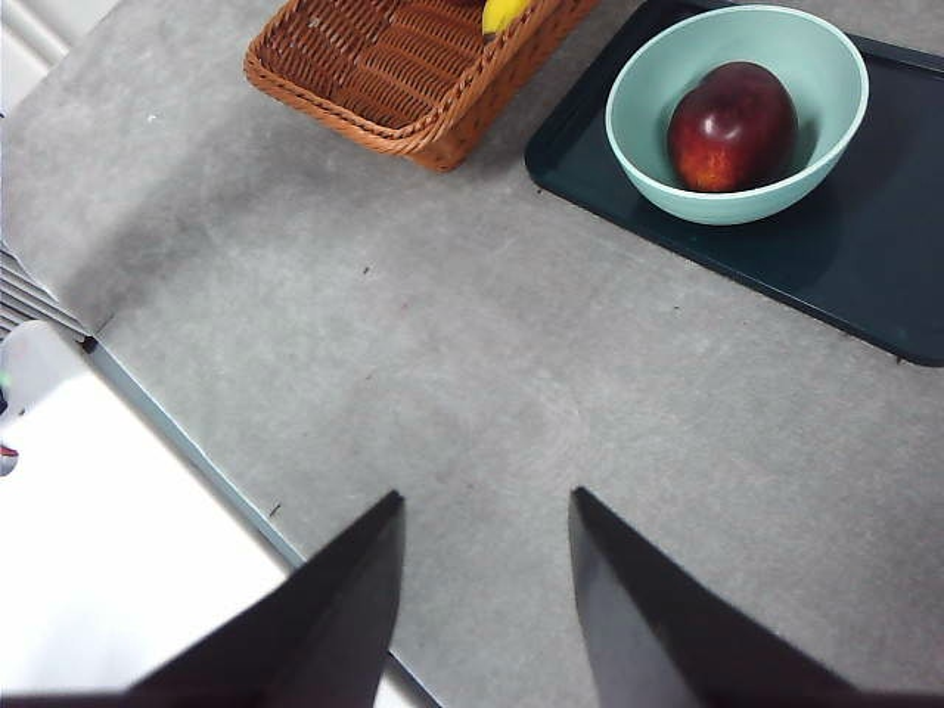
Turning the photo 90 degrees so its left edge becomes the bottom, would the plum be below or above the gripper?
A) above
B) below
A
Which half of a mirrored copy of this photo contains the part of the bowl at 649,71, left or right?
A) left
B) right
A
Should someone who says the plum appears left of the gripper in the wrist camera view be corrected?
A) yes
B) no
A
